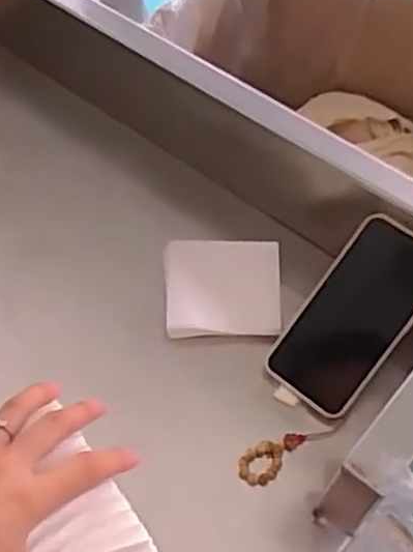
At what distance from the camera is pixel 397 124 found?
3.616 ft

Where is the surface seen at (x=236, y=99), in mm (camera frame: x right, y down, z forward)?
(25, -149, 628)

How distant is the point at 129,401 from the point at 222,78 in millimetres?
289

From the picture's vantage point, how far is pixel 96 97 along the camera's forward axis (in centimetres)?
77.5

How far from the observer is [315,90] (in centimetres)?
115.4

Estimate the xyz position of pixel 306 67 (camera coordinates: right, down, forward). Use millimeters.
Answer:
(150, -314, 1129)

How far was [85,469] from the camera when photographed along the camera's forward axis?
0.438 metres

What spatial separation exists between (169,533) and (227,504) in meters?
0.049

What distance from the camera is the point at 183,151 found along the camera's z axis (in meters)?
0.758

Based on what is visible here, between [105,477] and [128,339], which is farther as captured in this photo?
[128,339]

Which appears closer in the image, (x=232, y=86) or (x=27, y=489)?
(x=27, y=489)

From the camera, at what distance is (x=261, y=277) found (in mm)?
634

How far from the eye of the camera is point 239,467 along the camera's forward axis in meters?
0.561

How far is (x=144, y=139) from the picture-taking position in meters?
0.783

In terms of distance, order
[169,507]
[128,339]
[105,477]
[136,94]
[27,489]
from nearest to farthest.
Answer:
[27,489] < [105,477] < [169,507] < [128,339] < [136,94]

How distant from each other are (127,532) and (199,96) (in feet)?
1.267

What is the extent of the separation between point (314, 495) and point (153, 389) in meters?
0.150

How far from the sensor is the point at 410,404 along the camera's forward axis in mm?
490

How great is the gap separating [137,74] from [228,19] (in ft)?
1.503

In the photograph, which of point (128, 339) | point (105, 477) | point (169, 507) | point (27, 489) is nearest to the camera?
point (27, 489)

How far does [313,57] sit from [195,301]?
0.625 metres

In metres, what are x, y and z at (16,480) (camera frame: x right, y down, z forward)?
(-0.108, 0.116, 0.405)
